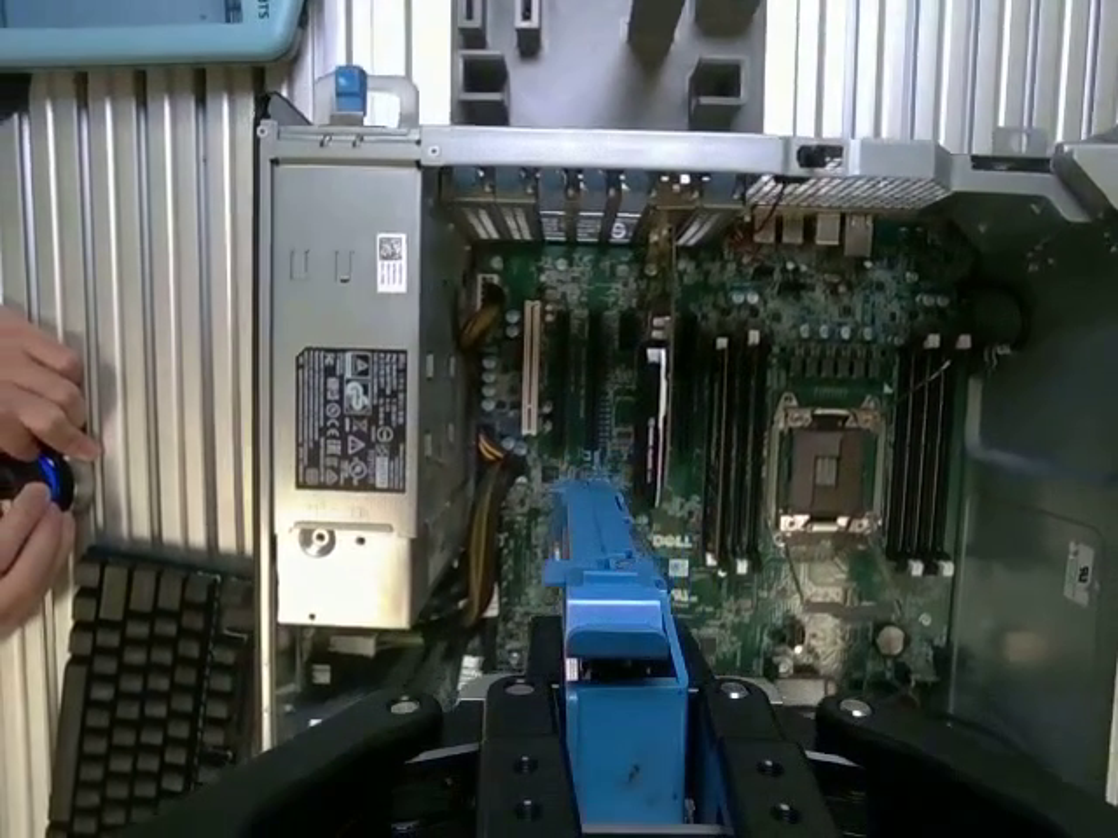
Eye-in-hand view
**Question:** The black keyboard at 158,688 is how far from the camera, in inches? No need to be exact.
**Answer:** around 18 in

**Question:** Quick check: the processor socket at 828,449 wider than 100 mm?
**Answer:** no

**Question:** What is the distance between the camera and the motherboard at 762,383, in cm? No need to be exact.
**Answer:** around 45 cm

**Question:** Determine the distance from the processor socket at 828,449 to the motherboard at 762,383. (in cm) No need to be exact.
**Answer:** around 6 cm

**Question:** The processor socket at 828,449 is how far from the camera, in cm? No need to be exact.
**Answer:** around 45 cm

